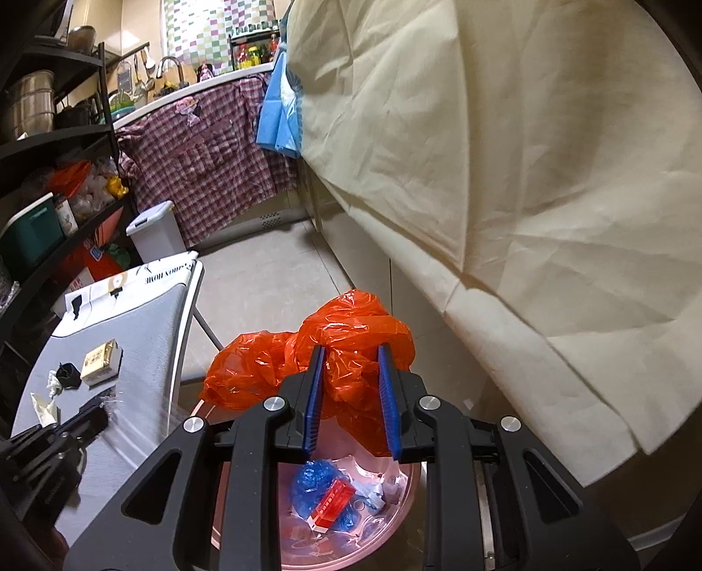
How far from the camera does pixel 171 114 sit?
795 mm

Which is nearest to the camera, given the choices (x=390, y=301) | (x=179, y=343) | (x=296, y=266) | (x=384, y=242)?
(x=384, y=242)

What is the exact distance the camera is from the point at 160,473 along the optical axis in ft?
0.141

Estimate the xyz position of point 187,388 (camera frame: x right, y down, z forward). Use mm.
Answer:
(-464, 283, 623)

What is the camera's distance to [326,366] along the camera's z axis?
0.109 meters

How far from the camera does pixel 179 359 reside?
28.2cm

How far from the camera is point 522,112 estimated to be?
0.069m

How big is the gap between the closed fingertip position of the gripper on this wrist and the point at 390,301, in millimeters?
333

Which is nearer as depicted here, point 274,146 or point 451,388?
point 451,388

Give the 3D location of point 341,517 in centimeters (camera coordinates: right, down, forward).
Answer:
(-1.6, 38.4, 32.9)

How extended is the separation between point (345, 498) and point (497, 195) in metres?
0.452

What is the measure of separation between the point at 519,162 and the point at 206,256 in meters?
1.368

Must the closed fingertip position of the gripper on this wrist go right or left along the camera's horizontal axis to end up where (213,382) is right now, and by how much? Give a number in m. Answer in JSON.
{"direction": "left", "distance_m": 0.088}

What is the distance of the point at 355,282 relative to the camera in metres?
0.691

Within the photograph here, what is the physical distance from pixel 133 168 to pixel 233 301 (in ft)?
2.655

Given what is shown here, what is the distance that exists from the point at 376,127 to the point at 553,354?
0.195 metres

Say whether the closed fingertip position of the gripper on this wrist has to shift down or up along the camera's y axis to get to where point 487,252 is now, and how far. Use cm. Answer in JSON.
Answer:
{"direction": "up", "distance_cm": 5.4}

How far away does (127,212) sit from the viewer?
895 millimetres

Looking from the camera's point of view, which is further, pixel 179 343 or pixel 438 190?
pixel 179 343

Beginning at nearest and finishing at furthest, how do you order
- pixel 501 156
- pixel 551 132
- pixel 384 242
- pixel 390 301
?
1. pixel 551 132
2. pixel 501 156
3. pixel 384 242
4. pixel 390 301

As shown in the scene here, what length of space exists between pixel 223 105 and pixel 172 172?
0.379 meters

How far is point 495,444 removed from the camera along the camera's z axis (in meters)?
0.060

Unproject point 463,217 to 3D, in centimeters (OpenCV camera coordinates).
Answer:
(5.7, -3.5, 12.5)

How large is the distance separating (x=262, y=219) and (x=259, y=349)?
1.262 meters

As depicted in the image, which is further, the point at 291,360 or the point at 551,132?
the point at 291,360

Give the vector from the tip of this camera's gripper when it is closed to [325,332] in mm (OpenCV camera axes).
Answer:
(-13, -17, -10)

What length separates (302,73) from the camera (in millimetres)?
315
